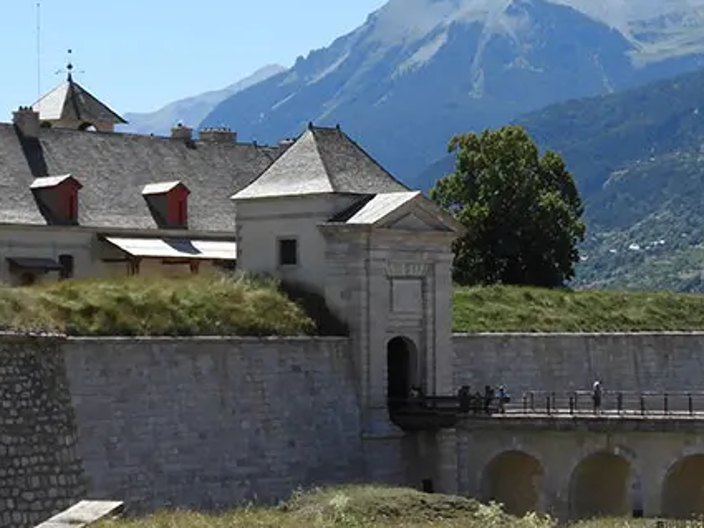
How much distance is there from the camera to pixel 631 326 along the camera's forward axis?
54100 mm

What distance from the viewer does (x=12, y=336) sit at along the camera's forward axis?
31.7m

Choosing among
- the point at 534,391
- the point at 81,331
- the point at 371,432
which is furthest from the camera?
the point at 534,391

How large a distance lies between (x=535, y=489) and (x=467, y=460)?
2505 mm

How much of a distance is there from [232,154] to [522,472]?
15.8 m

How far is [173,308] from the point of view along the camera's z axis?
1487 inches

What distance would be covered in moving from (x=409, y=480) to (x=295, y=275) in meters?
6.05

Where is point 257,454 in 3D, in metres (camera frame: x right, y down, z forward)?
(-2.14, 4.34, 37.77)

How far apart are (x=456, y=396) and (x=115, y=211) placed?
11762mm

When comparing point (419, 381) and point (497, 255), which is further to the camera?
point (497, 255)

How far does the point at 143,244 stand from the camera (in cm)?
4762

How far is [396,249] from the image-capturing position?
42.2 metres

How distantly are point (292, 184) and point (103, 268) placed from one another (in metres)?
7.14

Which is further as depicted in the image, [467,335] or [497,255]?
[497,255]

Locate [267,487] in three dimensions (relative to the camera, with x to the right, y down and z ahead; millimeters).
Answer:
(-1906, 5080, 37705)

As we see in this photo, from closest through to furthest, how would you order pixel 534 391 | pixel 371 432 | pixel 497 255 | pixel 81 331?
1. pixel 81 331
2. pixel 371 432
3. pixel 534 391
4. pixel 497 255

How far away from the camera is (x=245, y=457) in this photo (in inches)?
1474

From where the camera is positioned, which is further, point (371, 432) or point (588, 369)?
point (588, 369)

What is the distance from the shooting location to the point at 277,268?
142 feet

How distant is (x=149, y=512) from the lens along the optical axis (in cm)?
3427

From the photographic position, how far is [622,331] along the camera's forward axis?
2073 inches

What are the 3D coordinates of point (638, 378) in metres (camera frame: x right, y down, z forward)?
(8.89, 3.55, 50.94)

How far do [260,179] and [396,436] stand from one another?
26.1ft
